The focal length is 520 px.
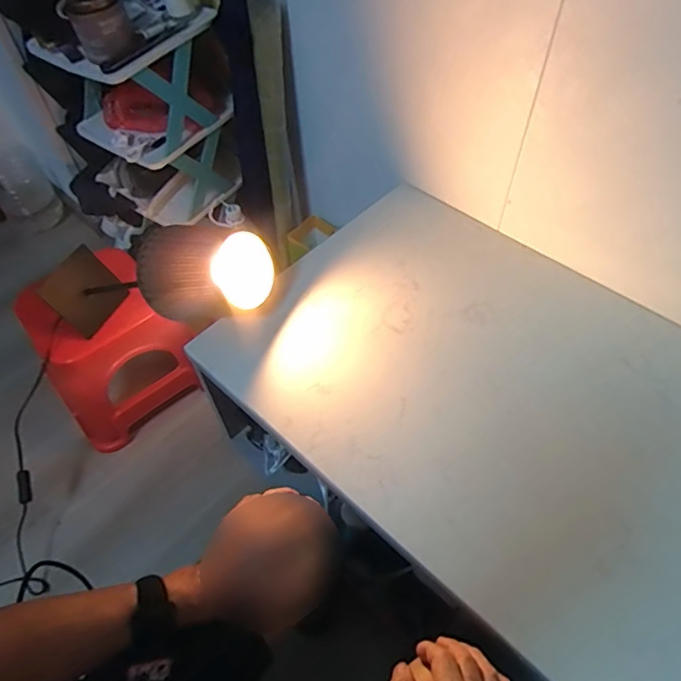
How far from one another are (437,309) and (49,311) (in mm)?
679

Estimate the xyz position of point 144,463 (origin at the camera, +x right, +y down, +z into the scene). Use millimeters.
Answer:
(-403, 252, 1068)

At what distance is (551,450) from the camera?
24.93 inches

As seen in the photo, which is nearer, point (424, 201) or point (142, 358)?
point (424, 201)

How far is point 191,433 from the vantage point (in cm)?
110.3

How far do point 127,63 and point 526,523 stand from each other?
34.28 inches

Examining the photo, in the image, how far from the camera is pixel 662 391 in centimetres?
66.4

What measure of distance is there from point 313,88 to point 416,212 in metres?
0.34

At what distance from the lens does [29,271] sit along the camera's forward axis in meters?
1.31

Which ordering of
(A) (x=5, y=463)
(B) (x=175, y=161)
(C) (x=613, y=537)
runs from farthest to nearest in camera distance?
(A) (x=5, y=463) → (B) (x=175, y=161) → (C) (x=613, y=537)

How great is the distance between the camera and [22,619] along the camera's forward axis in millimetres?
396

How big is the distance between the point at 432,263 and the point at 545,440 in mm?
311

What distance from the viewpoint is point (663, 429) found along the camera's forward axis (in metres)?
0.64

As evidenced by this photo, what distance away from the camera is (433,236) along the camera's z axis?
2.723ft

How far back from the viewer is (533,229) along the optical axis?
79.9 centimetres

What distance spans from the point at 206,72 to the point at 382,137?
363 millimetres

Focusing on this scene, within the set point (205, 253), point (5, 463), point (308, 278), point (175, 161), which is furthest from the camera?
point (5, 463)

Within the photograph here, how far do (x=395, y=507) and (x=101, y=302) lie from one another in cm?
67.4

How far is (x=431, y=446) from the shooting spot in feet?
2.08

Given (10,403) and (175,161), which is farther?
(10,403)

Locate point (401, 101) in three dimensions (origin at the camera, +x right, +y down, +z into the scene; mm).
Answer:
(118, -463, 1005)

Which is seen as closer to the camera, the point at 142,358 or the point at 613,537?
the point at 613,537

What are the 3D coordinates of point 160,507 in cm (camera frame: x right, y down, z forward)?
(-35.1, 32.7, 101.2)
